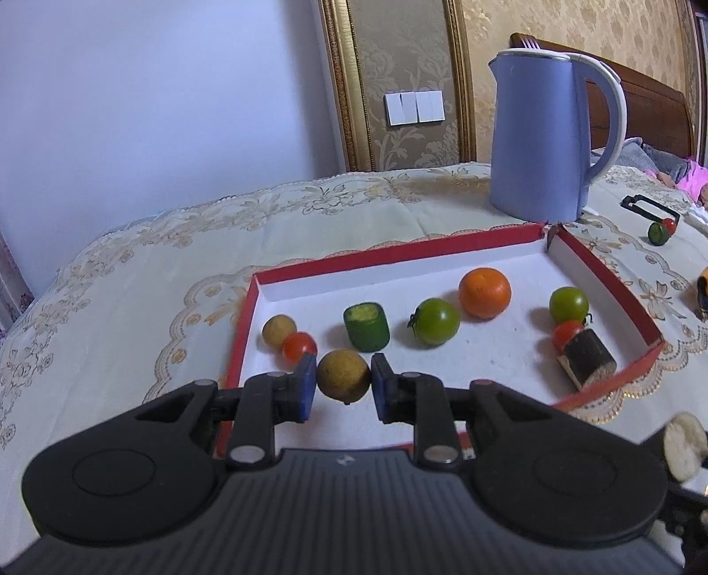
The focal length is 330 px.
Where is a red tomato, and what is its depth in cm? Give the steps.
Pixel: (298, 342)
Opposite edges: (282, 353), (313, 340)
Span in pixels = √((313 − 282)² + (353 − 340)²) = 34 px
True span ≈ 2.5 cm
Distance = focal length × true span / span in pixels = 330 × 2.5 / 34 = 24.3 cm
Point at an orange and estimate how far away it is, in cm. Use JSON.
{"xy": [485, 290], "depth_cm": 24.0}
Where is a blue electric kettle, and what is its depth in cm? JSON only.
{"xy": [542, 170], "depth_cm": 34.5}
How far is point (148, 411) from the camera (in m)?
0.072
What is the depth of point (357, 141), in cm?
80.3
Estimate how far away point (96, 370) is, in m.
0.261
